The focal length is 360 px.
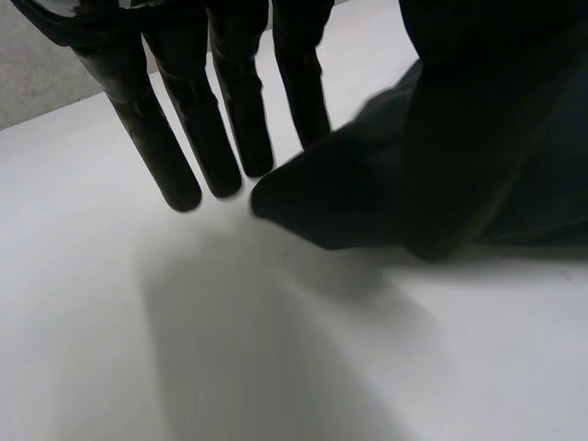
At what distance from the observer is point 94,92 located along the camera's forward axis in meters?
0.546

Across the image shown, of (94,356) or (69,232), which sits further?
(69,232)

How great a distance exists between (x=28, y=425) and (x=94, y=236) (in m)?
0.115

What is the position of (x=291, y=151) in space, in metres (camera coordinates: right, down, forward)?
(-0.002, -0.053, 0.265)

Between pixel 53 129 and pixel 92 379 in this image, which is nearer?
pixel 92 379

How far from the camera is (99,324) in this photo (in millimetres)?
162

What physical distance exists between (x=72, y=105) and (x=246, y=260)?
49.5 centimetres

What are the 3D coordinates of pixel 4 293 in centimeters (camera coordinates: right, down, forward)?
(-15.9, 3.8, 19.6)

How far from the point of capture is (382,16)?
505 millimetres

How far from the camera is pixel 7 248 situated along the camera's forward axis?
23.5cm

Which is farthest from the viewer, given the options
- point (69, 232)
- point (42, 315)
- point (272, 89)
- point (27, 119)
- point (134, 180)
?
point (27, 119)

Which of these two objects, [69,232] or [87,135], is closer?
[69,232]

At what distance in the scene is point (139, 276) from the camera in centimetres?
18.3

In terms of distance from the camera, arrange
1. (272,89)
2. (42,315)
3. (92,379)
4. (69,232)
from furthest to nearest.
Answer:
(272,89) → (69,232) → (42,315) → (92,379)

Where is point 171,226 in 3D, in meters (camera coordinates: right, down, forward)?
(-0.072, 0.002, 0.211)

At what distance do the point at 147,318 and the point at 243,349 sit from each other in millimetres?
49

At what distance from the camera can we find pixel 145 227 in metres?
0.217

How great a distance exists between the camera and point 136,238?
0.209 m

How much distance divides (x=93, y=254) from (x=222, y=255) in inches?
3.24

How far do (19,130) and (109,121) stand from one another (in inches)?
6.82

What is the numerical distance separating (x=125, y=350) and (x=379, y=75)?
29.8 cm

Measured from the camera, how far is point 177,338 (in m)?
0.148

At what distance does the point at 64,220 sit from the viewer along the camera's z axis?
0.810 feet
